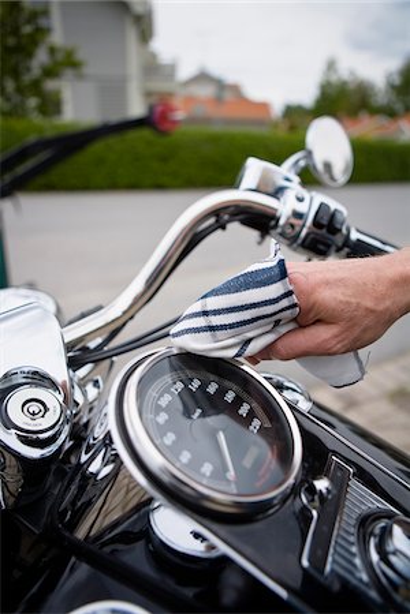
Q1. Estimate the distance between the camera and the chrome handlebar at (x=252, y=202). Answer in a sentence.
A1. The chrome handlebar at (x=252, y=202) lies at roughly 87.5 cm from the camera.

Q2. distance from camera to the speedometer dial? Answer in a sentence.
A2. The speedometer dial lies at roughly 63.8 cm from the camera.

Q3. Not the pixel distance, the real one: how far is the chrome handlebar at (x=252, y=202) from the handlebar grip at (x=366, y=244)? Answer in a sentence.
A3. Measured in 3D, the distance from the chrome handlebar at (x=252, y=202) to the handlebar grip at (x=366, y=244) is 14.9 cm.

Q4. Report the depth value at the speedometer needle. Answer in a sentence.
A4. The estimated depth of the speedometer needle from the camera is 62.8 cm.

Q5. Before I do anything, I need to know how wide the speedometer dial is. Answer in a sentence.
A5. The width across the speedometer dial works out to 11.4 cm.

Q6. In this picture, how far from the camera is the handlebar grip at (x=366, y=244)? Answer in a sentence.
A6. From the viewpoint of this photo, the handlebar grip at (x=366, y=244) is 93.2 cm away.

